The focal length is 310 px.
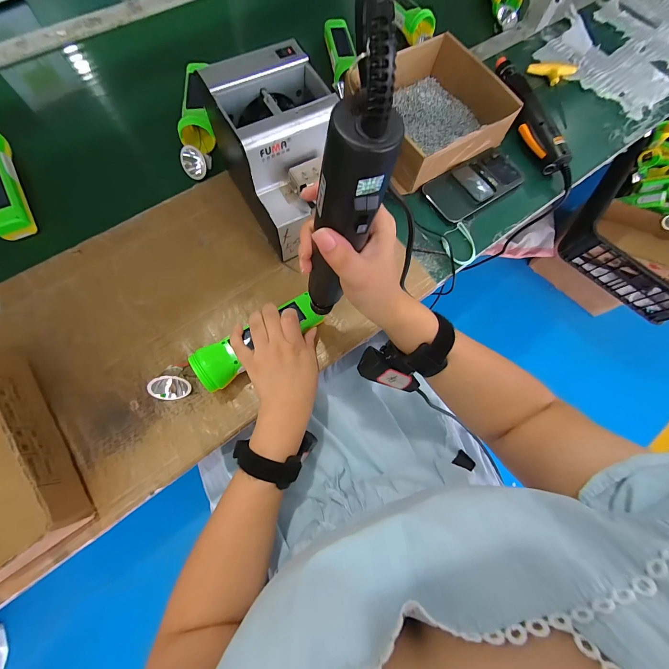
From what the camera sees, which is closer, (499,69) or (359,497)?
(359,497)

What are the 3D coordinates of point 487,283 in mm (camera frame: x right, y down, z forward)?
(670, -223, 1342)

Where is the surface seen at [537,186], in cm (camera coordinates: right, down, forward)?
(32.6, -23.8, 49.4)

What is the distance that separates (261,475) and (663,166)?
1418 mm

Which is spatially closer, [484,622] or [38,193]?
[484,622]

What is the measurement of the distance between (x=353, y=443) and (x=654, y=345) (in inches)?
50.72

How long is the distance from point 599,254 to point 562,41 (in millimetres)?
561

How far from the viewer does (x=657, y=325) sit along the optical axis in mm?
960

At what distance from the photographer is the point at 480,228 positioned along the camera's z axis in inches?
18.45

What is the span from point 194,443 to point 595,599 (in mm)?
357

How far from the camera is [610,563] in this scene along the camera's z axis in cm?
15.6

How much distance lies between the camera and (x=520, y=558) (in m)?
0.175

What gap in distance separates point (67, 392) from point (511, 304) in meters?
1.462

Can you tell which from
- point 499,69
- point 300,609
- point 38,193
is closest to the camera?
point 300,609

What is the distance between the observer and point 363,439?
0.414 m

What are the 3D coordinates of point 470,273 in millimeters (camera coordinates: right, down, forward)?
(599, -267, 1355)

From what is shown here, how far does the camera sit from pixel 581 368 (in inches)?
51.82

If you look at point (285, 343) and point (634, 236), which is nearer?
point (285, 343)

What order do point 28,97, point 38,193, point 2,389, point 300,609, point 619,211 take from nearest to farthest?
point 300,609 < point 2,389 < point 28,97 < point 38,193 < point 619,211

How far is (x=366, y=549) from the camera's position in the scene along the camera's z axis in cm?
20.6

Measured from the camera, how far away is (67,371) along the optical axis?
36.6cm

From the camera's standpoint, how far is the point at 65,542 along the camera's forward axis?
319 millimetres

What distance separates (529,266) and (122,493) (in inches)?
57.60
